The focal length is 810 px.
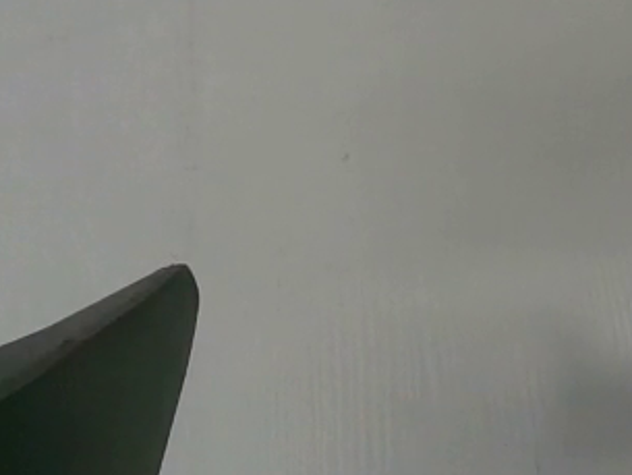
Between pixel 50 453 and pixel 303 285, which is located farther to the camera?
pixel 303 285

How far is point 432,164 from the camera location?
35.1 cm

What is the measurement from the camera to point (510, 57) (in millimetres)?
342

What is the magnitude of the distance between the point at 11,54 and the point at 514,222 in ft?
1.02

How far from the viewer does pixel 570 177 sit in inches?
12.70

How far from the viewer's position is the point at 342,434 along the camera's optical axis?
1.155 feet

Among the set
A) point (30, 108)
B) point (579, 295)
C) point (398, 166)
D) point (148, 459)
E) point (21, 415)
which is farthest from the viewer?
point (30, 108)

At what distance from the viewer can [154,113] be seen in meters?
0.43

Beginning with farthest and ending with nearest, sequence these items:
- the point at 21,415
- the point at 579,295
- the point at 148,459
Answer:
the point at 579,295 > the point at 148,459 > the point at 21,415

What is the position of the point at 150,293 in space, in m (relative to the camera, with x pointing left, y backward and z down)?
(0.025, -0.132, 0.009)

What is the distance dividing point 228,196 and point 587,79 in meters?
0.18

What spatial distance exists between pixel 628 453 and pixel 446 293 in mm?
96

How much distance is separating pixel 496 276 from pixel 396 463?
0.287 feet

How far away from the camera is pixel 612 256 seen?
310mm

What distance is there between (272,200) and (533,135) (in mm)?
126

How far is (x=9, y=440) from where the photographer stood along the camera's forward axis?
9.3cm

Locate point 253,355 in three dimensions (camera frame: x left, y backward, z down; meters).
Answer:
(0.027, -0.377, 0.053)

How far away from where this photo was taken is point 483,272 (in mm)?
334

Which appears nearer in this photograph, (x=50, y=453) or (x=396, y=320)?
(x=50, y=453)

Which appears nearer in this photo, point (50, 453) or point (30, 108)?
point (50, 453)

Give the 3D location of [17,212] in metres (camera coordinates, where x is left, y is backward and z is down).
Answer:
(0.157, -0.456, -0.014)

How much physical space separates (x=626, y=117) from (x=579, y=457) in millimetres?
137

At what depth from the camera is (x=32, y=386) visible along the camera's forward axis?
0.10 meters
